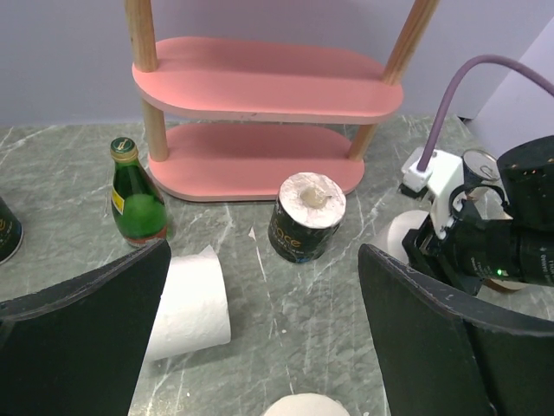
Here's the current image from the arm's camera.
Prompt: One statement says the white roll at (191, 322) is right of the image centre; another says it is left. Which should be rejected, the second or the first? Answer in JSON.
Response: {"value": "the first"}

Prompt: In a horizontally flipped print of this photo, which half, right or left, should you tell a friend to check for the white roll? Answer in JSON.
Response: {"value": "right"}

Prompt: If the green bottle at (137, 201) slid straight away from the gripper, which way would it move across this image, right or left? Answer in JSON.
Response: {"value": "left"}

